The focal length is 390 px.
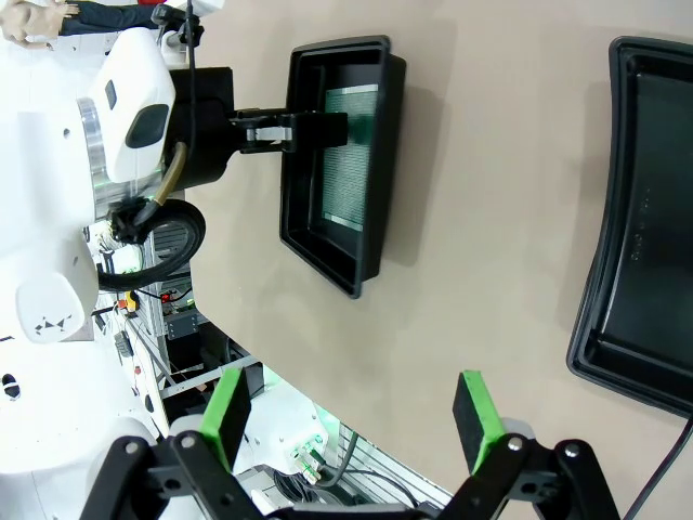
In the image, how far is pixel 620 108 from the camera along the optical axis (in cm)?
14.8

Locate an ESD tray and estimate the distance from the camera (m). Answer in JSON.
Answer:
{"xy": [325, 260], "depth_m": 0.337}

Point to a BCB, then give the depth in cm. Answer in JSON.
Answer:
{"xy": [351, 151], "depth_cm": 31.9}

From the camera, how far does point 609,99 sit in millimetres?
172

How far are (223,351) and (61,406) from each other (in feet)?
6.084

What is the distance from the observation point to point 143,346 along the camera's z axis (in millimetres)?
1578

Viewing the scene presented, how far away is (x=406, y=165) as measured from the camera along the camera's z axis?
286 millimetres

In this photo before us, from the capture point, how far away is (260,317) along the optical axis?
491mm

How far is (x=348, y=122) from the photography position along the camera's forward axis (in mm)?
314

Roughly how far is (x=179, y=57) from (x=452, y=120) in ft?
0.621

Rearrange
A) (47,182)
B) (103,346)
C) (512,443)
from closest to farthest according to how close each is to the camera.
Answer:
(512,443) → (47,182) → (103,346)

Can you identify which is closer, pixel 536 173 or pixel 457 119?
pixel 536 173

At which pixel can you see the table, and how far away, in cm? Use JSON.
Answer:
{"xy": [487, 164], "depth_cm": 24.0}

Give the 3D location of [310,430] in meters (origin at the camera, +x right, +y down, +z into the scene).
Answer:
(-0.072, 0.286, 0.649)

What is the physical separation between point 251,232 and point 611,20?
0.424 metres

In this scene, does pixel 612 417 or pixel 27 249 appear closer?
pixel 27 249

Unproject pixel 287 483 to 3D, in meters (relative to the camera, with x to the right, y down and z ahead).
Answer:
(-0.147, 0.499, 0.808)

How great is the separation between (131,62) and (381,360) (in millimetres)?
304

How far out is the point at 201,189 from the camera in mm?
551

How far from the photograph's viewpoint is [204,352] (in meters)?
2.319
